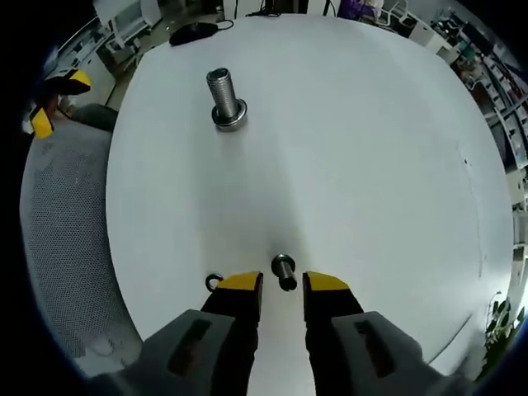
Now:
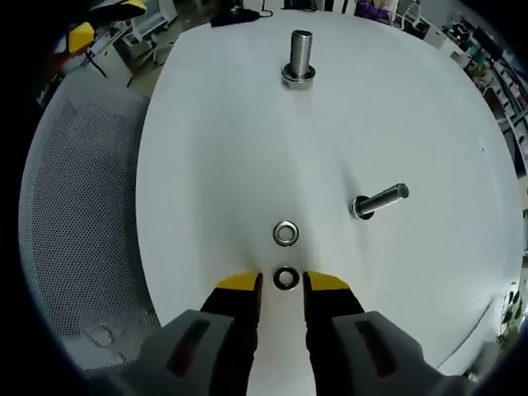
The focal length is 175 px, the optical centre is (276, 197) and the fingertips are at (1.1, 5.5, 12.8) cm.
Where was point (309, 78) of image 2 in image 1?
[240, 118]
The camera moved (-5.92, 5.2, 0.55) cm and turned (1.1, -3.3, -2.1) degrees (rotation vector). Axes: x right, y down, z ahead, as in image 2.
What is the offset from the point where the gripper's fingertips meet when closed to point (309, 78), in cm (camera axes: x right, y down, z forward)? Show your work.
In image 1: (240, 118)
Lens distortion: too large to triangulate
Estimated depth ≈ 14.9 cm
Right of the camera ≈ 3.4 cm
Down from the camera ≈ -12.3 cm
Offset = (right, down, depth) - fingertips = (3.4, -12.3, 14.9) - (1.1, 5.5, 12.8) = (2.3, -17.8, 2.1) cm
Between the fingers? no
